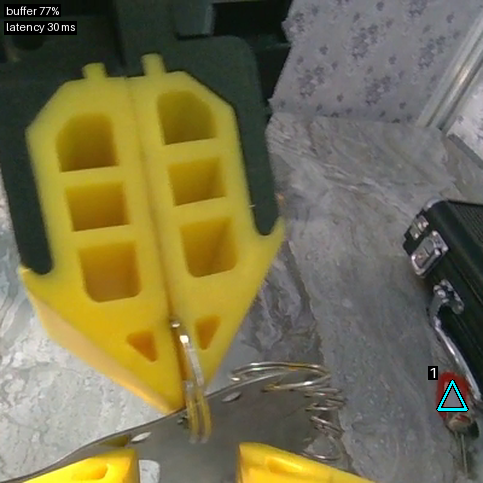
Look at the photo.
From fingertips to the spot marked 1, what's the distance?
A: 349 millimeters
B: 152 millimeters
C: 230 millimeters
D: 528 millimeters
A
